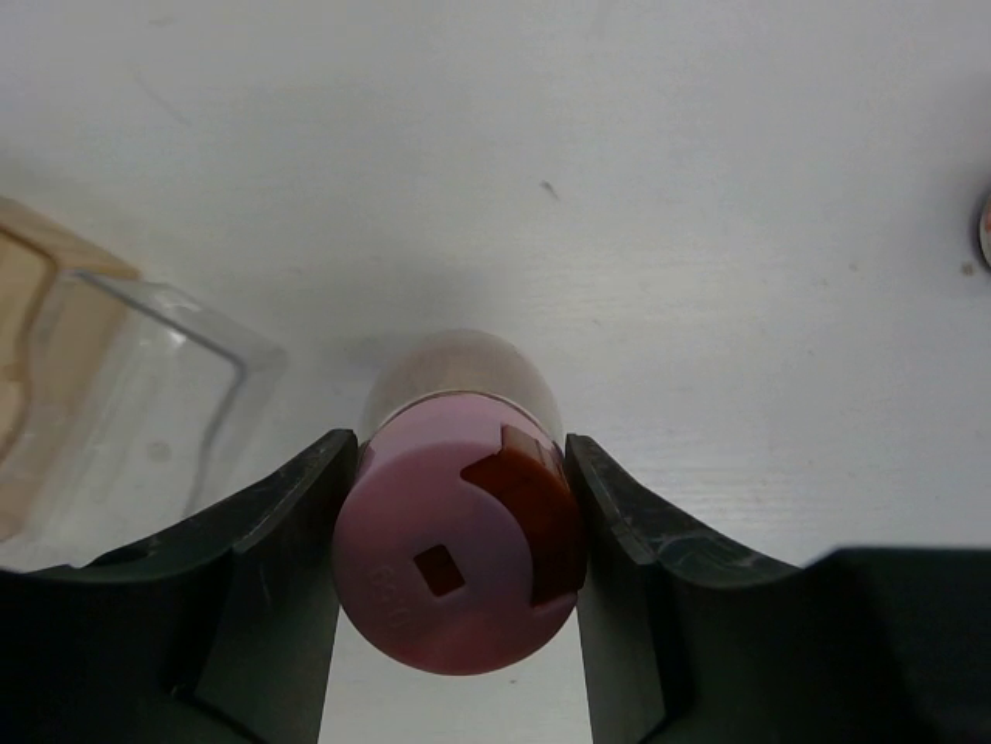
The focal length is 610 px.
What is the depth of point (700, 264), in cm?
29.6
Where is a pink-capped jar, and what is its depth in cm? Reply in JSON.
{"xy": [459, 558], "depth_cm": 10.7}
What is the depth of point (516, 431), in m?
0.111
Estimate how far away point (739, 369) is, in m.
0.301
